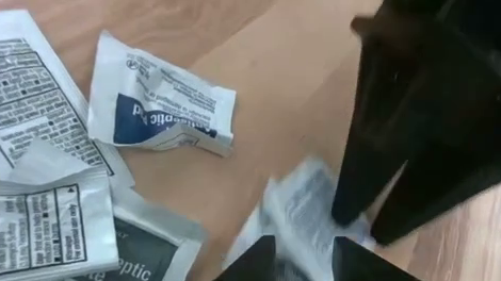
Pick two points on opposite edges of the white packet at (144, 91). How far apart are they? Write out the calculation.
True span ~ 5.0 cm
Edges: (92, 86), (234, 101)
Span in the image = sqrt((234 - 92)**2 + (101 - 86)**2) = 143 px
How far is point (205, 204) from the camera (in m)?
0.115
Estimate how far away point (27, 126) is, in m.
0.091
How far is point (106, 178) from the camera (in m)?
0.095
